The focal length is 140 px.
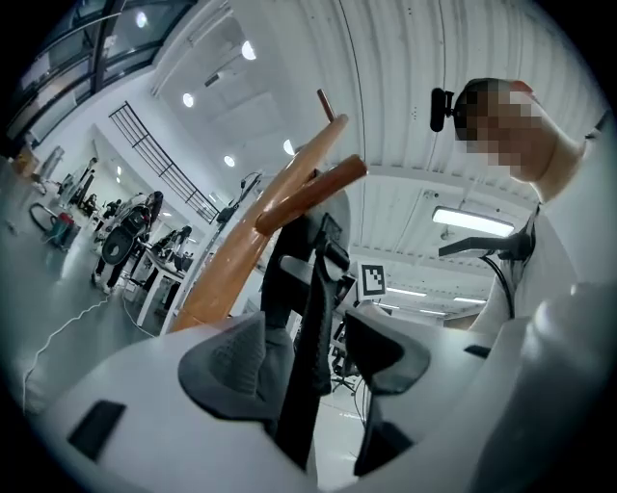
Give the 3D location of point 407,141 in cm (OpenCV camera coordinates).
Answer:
(99.4, -106.1, 113.0)

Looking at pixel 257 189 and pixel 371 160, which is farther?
pixel 371 160

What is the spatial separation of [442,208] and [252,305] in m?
2.14

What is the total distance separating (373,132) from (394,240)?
2.10 metres

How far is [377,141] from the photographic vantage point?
126.3 centimetres

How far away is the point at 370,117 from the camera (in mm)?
1078

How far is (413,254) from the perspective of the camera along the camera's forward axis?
2.85 meters

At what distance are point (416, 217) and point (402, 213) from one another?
0.25m

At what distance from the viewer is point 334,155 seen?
5.219 feet

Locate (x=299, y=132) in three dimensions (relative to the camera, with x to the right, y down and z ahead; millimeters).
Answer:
(-121, -1297, 1428)

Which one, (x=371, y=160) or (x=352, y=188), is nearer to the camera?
(x=371, y=160)

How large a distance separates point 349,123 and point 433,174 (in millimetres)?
1082

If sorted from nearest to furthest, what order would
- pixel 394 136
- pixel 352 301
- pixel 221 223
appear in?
pixel 352 301 < pixel 221 223 < pixel 394 136

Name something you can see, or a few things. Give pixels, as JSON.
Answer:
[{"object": "dark strap", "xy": [297, 409]}]

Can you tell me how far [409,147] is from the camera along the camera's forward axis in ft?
3.88

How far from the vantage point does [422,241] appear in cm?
236.9

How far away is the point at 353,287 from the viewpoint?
0.23 meters

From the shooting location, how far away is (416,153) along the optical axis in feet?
3.92
